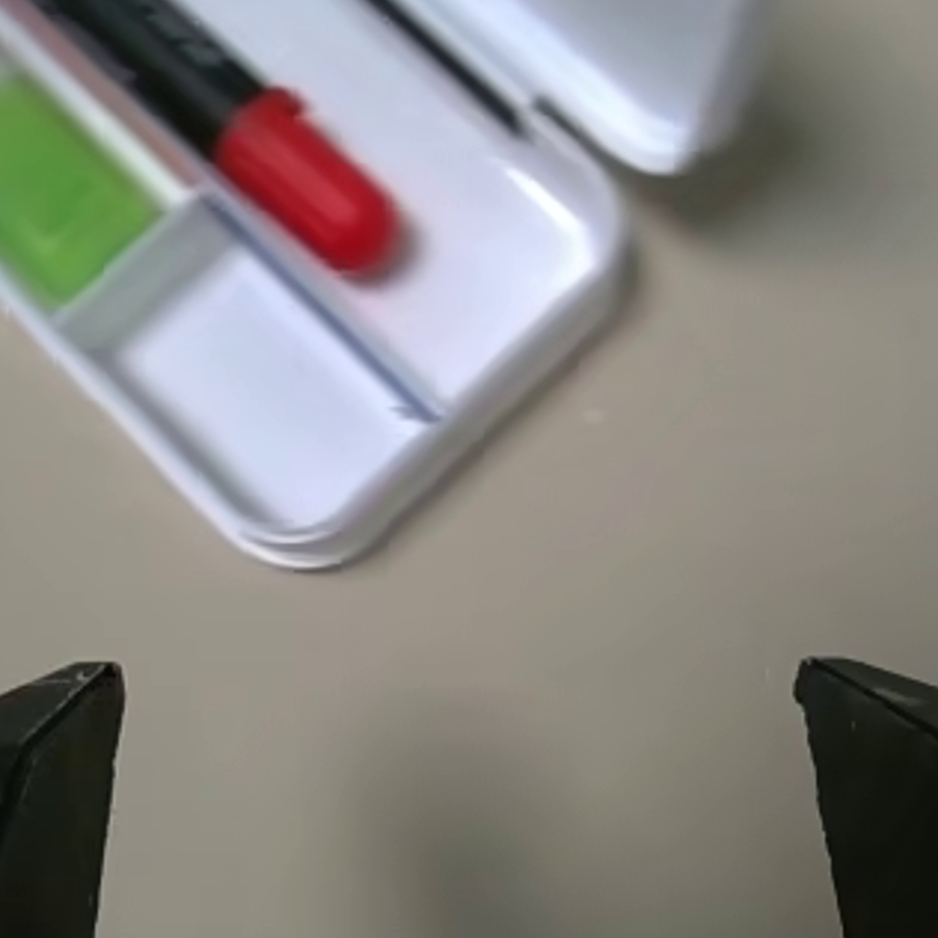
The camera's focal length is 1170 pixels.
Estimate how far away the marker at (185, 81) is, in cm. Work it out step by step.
Actual size ≈ 1.6 cm
Opposite edges: (157, 113), (218, 44)
Size in the image = sqrt((218 - 157)^2 + (113 - 44)^2) = 92 px
Distance = focal length * actual size / size in the image = 1170 * 1.6 / 92 = 20.3 cm
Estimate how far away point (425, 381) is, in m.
0.199
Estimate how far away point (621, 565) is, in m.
0.194
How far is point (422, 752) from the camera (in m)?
0.194
